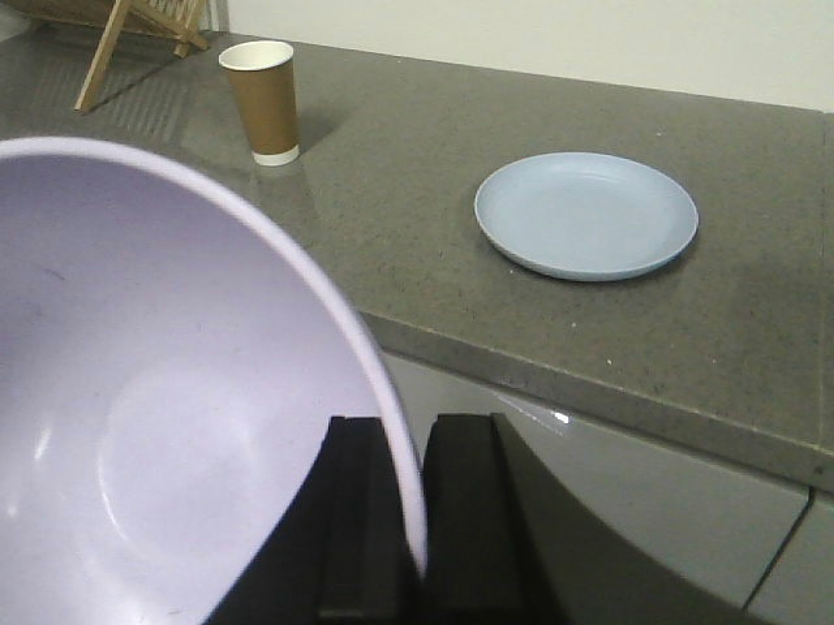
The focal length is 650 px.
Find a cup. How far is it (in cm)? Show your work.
Position in the image: (258, 65)
Edges: (255, 42), (263, 164)
Size in the image = √((263 − 255)² + (164 − 42)²) = 122 px
Real size ≈ 14.7 cm
Depth = focal length × real size / size in the image = 650 × 14.7 / 122 = 78.3 cm
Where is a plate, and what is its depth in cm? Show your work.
Position in the image: (575, 215)
Edges: (476, 216), (697, 216)
Size in the image = 697 − 476 = 221 px
Real size ≈ 22.2 cm
Depth = focal length × real size / size in the image = 650 × 22.2 / 221 = 65.3 cm
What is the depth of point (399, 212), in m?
0.733
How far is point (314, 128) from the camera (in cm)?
91.0
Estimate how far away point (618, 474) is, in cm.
58.1
